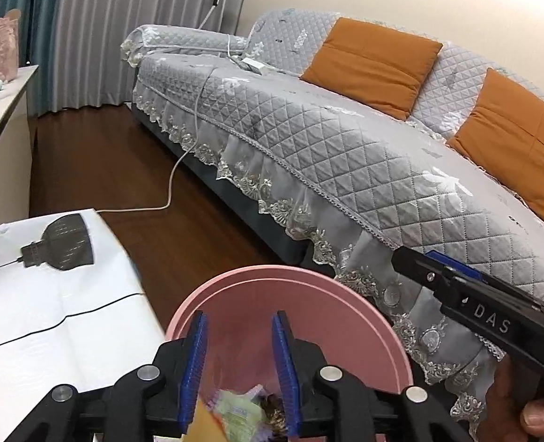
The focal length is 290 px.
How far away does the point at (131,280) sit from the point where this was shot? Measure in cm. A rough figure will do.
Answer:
19 cm
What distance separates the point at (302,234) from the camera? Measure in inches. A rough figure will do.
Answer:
24 in
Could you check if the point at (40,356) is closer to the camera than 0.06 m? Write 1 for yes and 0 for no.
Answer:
0
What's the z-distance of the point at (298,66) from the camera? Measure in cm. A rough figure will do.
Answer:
132 cm
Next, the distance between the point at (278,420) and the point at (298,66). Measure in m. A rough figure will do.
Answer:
1.46 m
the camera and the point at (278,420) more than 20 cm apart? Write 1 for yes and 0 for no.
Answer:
1
